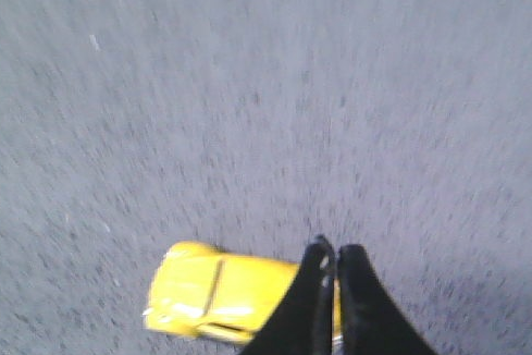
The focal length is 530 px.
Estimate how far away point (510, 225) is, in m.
0.34
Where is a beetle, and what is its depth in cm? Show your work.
Position in the image: (218, 295)
Edges: (210, 336), (229, 252)
Apparent size = √((229 − 210)² + (336 − 252)²) = 86 px
Physical size ≈ 4.5 cm
Distance = focal length × physical size ÷ apparent size = 530 × 4.5 ÷ 86 = 27.7 cm
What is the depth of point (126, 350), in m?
0.29
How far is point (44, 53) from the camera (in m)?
0.37
